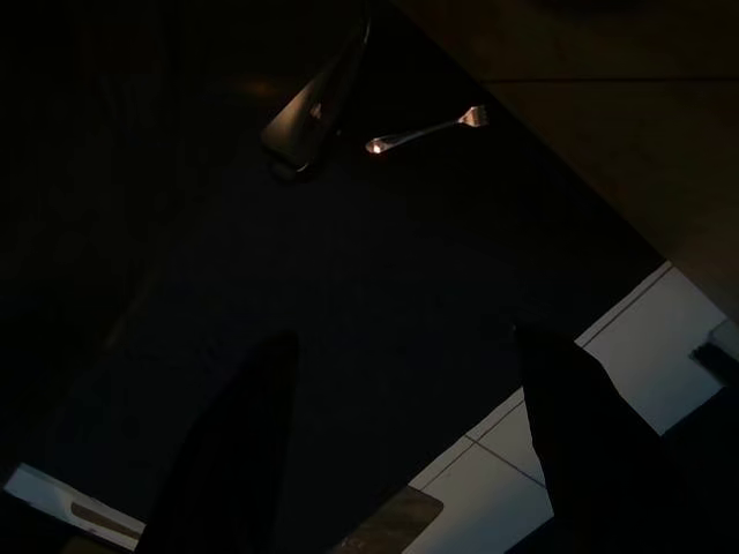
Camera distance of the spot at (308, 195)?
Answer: Around 59.1 cm.
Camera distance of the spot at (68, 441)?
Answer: Around 73.3 cm.
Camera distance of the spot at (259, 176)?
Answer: Around 57.9 cm.
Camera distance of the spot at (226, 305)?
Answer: Around 64.6 cm.
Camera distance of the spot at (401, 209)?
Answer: Around 59.9 cm.
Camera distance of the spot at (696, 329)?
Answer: Around 66.5 cm.
